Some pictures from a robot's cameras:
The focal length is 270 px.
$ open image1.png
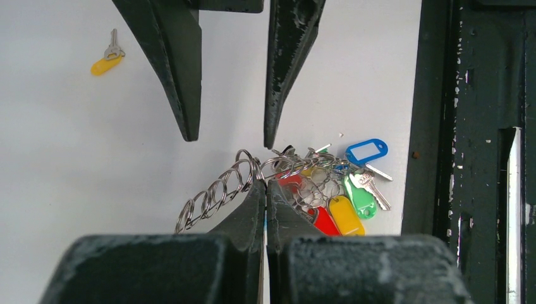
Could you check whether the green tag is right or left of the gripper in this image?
Right.
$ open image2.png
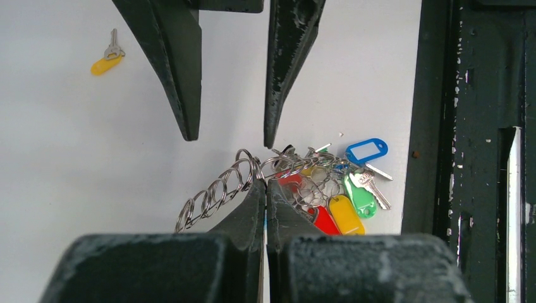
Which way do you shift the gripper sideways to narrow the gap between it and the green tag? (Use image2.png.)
Right.
